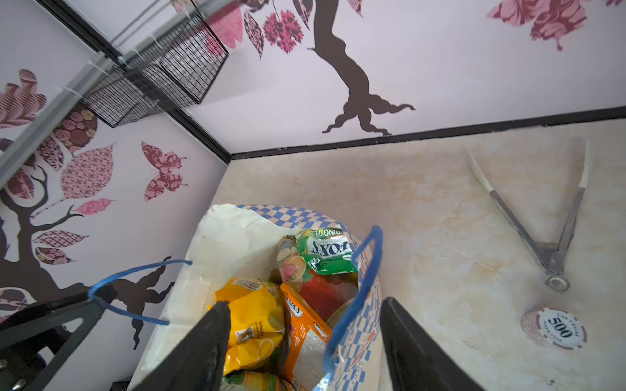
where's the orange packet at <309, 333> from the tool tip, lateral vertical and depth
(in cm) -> Right 0.5cm, then down 20.8cm, then forward 12.1cm
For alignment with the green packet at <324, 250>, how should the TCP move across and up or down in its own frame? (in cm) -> Right 3.0cm, then down 16.0cm
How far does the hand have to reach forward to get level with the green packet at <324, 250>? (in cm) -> 21.9cm
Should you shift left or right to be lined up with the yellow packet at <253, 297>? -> Left
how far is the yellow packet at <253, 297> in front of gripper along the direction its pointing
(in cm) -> 14.9cm
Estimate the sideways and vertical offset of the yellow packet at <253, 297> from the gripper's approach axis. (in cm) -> Left 7.5cm, then down 18.0cm
